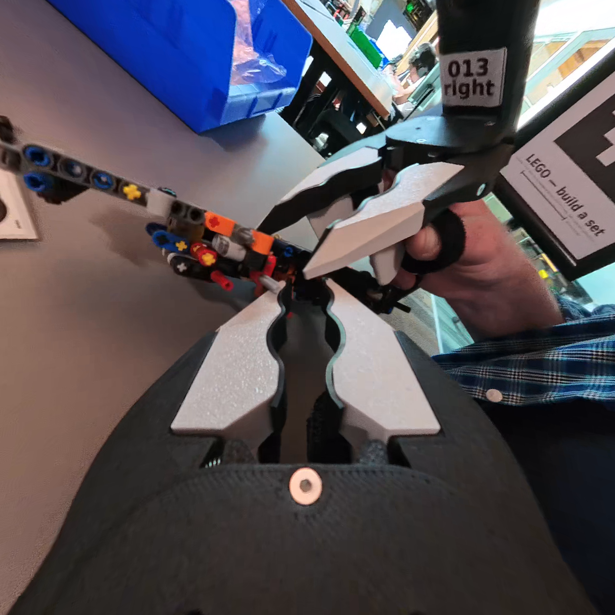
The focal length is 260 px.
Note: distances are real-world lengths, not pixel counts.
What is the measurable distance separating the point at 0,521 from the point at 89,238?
5.13 inches

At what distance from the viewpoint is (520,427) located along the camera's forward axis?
18.7 centimetres

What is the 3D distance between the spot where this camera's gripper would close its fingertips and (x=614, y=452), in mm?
209

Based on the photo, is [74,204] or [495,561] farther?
[74,204]

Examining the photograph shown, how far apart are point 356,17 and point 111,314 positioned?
2.959 meters

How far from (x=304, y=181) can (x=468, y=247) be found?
12.1cm

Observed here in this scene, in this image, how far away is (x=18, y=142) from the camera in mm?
151

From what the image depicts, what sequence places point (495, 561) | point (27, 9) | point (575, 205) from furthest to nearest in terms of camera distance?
point (575, 205) > point (27, 9) > point (495, 561)

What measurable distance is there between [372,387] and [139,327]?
132mm

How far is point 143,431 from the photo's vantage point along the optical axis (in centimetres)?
6.2

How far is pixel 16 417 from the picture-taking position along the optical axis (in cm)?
10.1

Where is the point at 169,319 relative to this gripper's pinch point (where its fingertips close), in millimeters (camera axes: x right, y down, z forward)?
(-83, 23, 4)

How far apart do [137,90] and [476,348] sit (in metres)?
0.413

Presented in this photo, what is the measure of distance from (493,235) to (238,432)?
0.678 feet

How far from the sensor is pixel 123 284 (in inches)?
5.85

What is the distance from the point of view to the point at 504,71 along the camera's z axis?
0.142m

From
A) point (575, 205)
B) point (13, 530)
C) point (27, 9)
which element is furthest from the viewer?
point (575, 205)

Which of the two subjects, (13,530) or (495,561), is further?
(13,530)

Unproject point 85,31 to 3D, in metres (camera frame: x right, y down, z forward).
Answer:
(-0.195, -0.242, 0.226)

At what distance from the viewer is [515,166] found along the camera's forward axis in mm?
427

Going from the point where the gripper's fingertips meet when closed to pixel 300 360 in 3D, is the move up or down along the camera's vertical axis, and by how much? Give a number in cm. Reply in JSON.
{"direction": "down", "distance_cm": 5.7}

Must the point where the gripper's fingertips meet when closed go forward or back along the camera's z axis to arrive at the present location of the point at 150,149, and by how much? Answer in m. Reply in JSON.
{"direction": "forward", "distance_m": 0.060}

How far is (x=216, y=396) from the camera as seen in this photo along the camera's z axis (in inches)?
2.78

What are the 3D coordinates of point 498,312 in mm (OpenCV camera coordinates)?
(180, 5, 243)

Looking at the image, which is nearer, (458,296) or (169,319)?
(169,319)

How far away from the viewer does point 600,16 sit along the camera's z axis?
9.285ft

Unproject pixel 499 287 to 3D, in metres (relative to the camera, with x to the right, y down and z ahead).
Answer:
(0.163, -0.017, 0.219)
